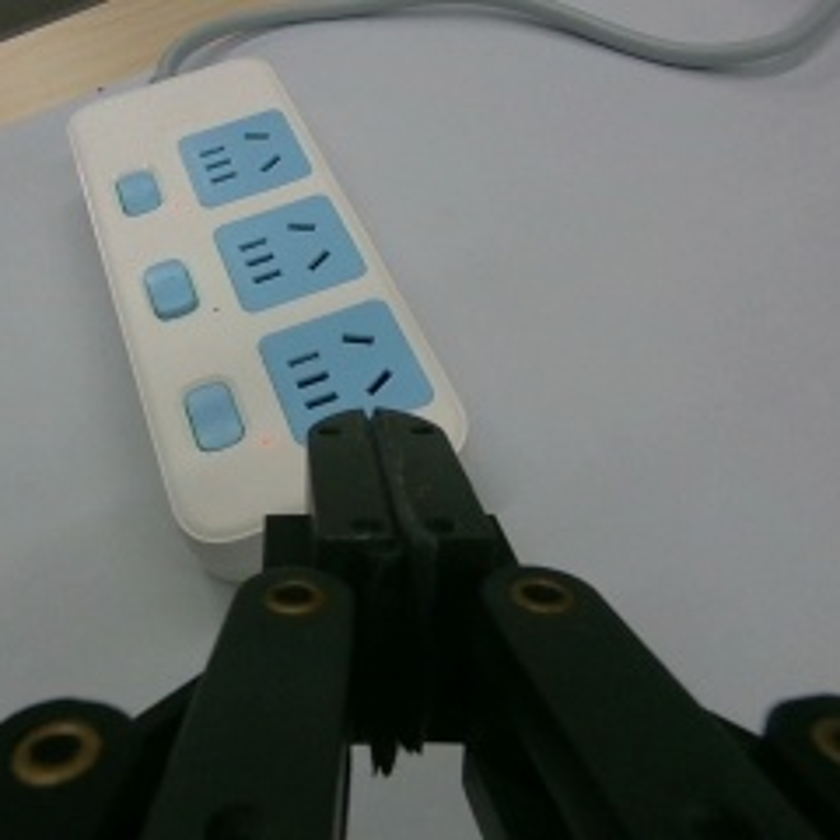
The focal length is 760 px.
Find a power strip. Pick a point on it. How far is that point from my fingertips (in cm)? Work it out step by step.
Where the fingertips would meet: at (372, 471), depth ≈ 11.4 cm
Power strip: at (257, 299), depth ≈ 19.6 cm
Forward = object depth − fingertip depth = 19.6 − 11.4 = 8.2 cm
Right of the fingertips ≈ -2.3 cm
Down from the fingertips ≈ -3.9 cm
Total distance = √(forward² + right² + down²) = √(8.2² + (-2.3)² + (-3.9)²) = 9.4 cm
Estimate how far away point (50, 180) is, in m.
0.28
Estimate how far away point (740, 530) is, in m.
0.18
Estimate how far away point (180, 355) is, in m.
0.19
